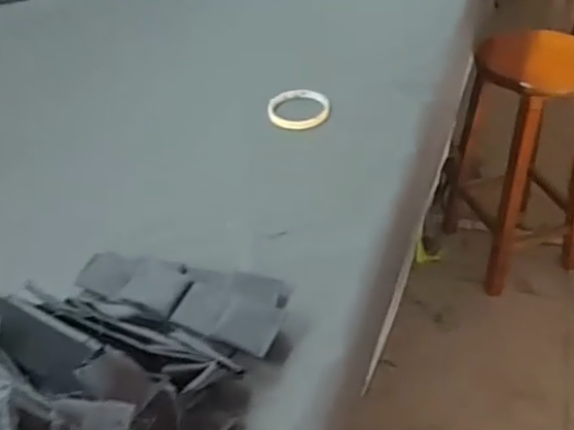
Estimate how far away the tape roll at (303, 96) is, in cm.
87.6
